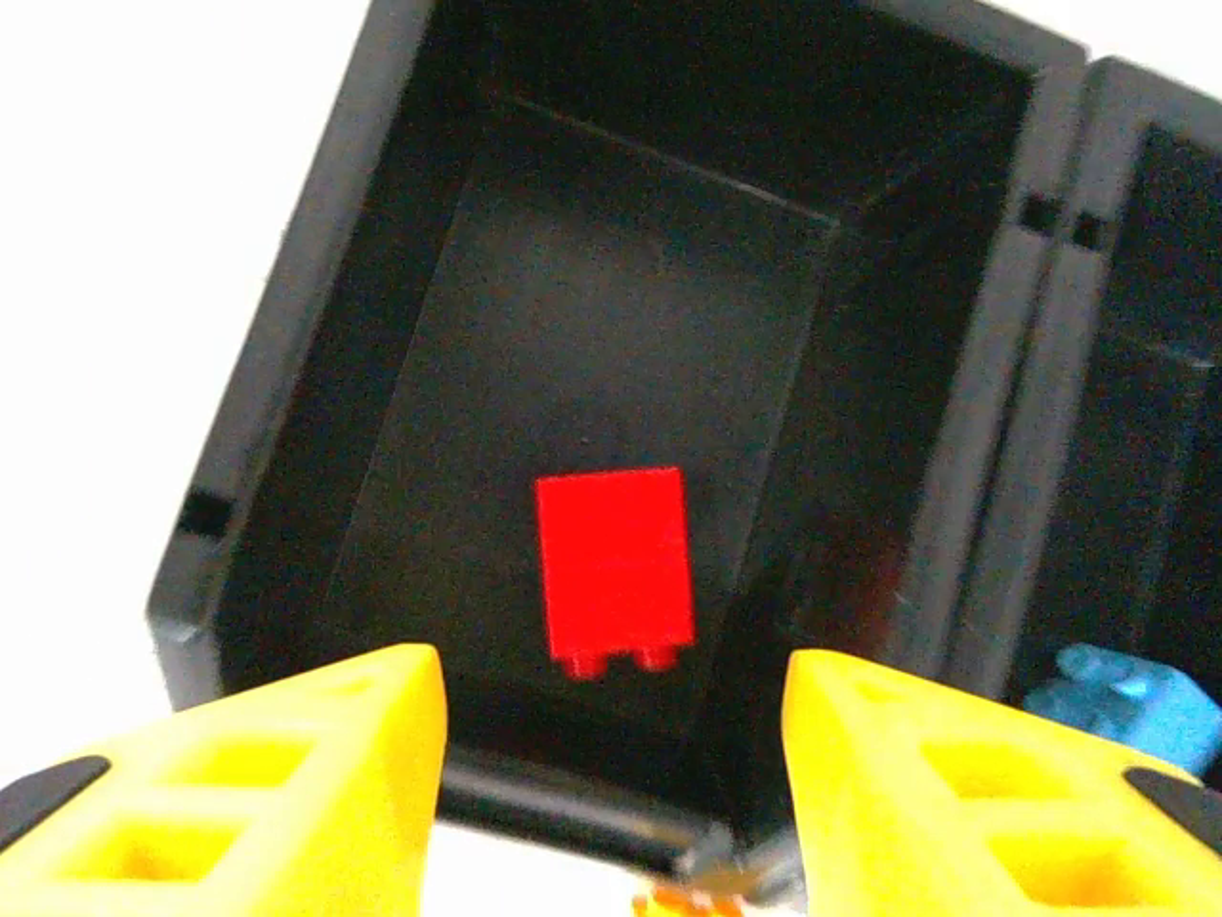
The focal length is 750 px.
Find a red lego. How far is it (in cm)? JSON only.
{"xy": [611, 568], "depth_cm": 16.0}
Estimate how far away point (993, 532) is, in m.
0.12
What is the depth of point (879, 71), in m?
0.15
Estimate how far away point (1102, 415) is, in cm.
21.5
